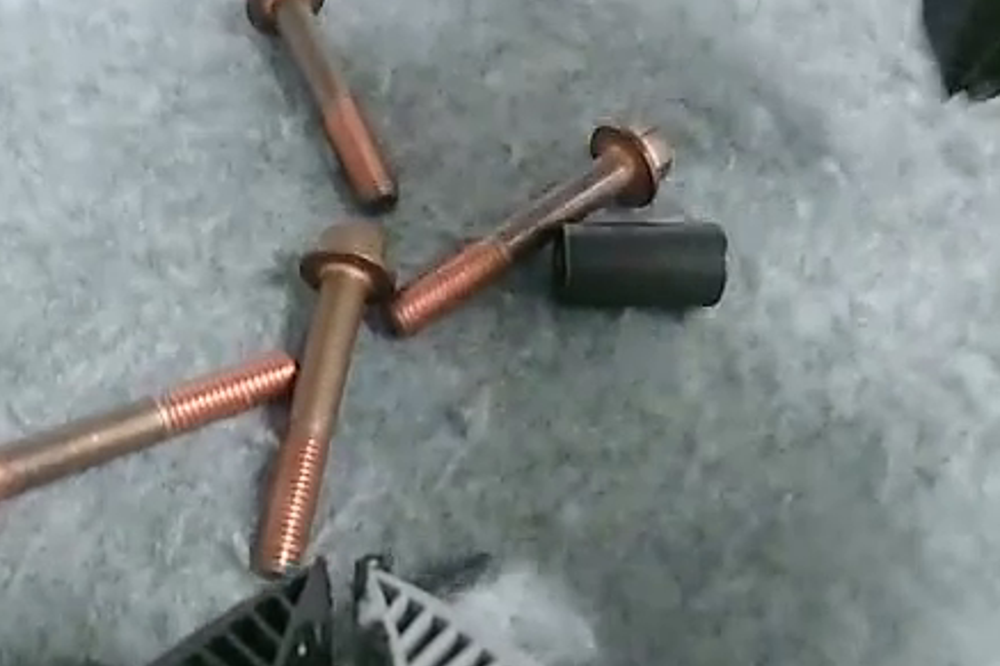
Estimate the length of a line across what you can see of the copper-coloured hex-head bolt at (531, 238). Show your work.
True size ~ 6.8 cm
Endpoints: (422, 329), (659, 134)
Size in pixels = sqrt((659 - 422)**2 + (329 - 134)**2) = 307 px
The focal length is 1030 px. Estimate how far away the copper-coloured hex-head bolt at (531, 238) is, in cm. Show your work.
Distance from the camera = focal length * true size / size in pixels = 1030 * 6.8 / 307 = 22.8 cm
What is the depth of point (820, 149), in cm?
24.7
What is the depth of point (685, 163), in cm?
24.5
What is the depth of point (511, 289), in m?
0.226
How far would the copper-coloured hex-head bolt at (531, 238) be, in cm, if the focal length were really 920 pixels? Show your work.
Distance from the camera = focal length * true size / size in pixels = 920 * 6.8 / 307 = 20.4 cm
